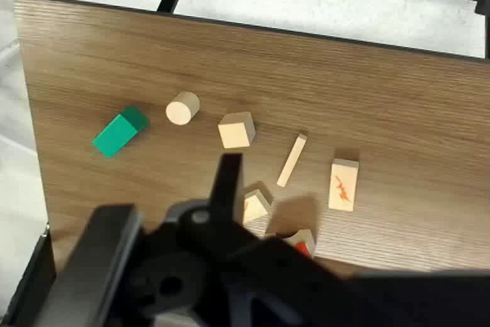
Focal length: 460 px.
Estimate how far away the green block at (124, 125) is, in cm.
57.3
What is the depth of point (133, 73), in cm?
53.2
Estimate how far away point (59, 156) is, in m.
0.606
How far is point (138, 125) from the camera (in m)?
0.535
